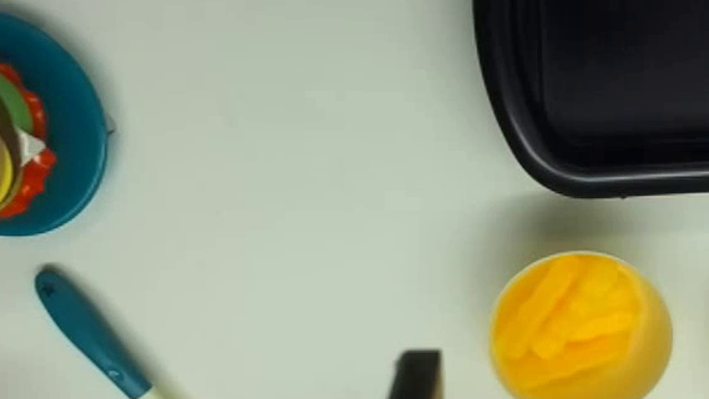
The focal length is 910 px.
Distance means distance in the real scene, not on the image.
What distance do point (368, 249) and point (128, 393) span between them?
0.14 metres

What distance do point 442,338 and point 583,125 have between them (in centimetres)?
12.3

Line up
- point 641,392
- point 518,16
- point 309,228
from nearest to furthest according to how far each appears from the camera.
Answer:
point 518,16 → point 641,392 → point 309,228

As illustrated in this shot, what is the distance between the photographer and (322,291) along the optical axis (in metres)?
0.44

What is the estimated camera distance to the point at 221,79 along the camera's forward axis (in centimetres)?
41.9

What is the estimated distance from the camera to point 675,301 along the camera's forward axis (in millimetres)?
413

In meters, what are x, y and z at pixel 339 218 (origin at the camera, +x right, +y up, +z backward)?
(-0.006, -0.009, -0.428)

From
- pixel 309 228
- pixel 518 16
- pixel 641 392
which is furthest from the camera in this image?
pixel 309 228

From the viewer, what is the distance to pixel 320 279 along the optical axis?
439 mm

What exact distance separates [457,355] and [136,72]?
19.4 cm

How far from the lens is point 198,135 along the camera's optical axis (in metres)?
0.43

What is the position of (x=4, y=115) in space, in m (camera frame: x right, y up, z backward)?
(-0.140, 0.033, -0.406)

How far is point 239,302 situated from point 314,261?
0.140ft

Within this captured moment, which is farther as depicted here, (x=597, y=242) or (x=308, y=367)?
(x=308, y=367)

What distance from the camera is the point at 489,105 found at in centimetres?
40.2

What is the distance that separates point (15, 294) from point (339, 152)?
173 millimetres

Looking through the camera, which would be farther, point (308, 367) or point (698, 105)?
point (308, 367)

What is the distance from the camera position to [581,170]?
371 millimetres

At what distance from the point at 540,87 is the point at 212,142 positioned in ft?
0.49

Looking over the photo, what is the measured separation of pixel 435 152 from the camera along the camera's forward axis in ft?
1.35

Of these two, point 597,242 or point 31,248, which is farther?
point 31,248

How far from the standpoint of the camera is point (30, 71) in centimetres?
42.2

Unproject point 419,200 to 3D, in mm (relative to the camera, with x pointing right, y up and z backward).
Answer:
(30, 0, -420)
